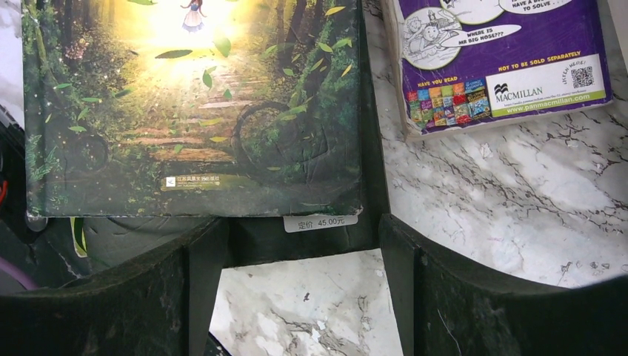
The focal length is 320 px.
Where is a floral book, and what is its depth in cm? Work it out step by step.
Pixel: (190, 96)
Edge pixels: (25, 108), (358, 108)
Size in the image = 358 − 25 = 333 px
Actual size ≈ 14.9 cm
Depth = focal length × actual size ÷ size in the image = 320 × 14.9 ÷ 333 = 14.3 cm
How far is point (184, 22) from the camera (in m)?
0.139
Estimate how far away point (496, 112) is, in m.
0.212
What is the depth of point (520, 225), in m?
0.233
